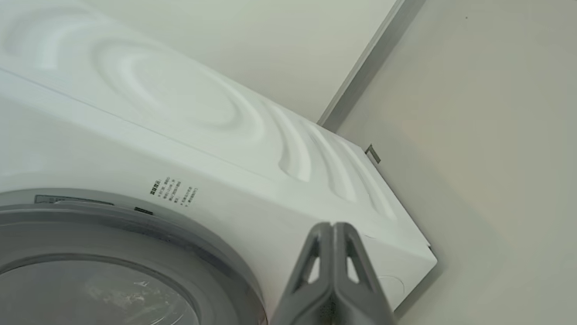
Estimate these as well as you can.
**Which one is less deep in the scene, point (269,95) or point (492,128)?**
point (492,128)

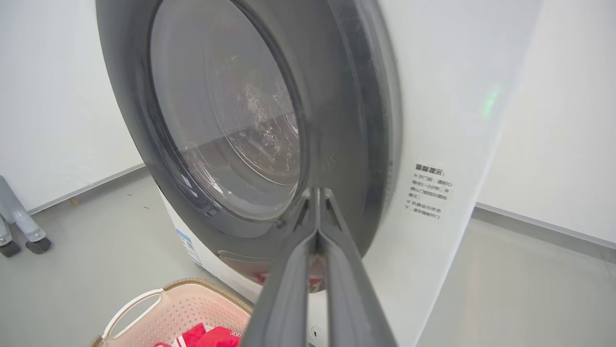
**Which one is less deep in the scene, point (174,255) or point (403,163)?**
point (403,163)

